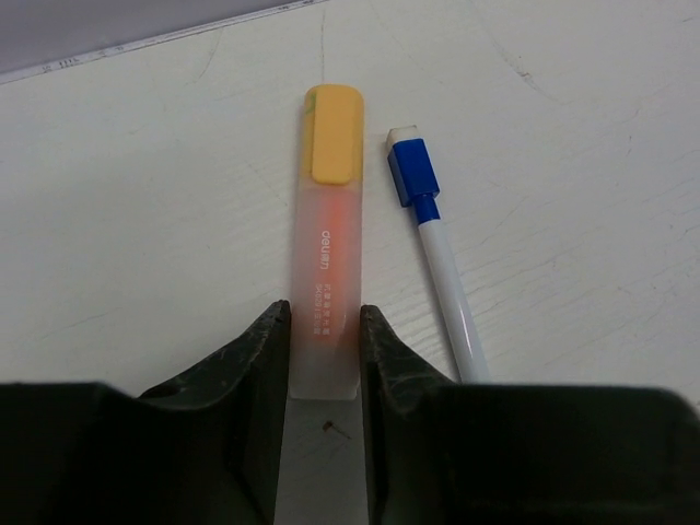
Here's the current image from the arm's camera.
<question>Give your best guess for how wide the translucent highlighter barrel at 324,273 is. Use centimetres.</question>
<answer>Roughly 2.5 cm.</answer>
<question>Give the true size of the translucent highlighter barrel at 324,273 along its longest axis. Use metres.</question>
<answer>around 0.115 m</answer>
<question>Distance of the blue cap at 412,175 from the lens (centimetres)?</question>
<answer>That's 16.0 cm.</answer>
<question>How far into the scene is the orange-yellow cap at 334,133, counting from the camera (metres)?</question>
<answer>Around 0.157 m.</answer>
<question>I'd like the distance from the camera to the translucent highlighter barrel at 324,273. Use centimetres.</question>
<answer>14.9 cm.</answer>
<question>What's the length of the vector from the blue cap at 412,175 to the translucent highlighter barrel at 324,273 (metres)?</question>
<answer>Best guess: 0.050 m.</answer>
